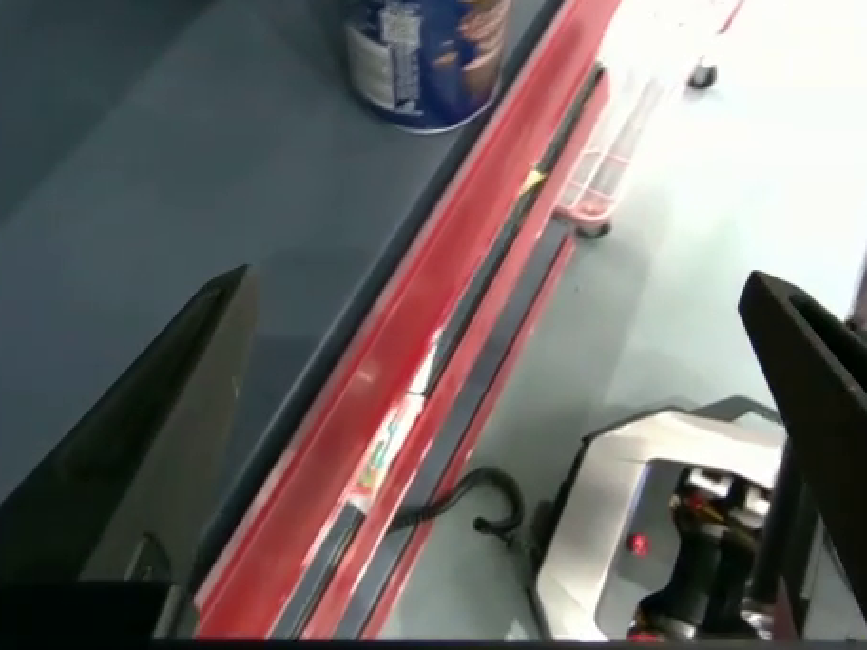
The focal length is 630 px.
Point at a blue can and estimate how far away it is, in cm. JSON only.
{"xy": [426, 12], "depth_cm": 21.7}
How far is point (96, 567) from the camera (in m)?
0.07
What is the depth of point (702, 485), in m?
1.01
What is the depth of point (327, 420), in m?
0.23
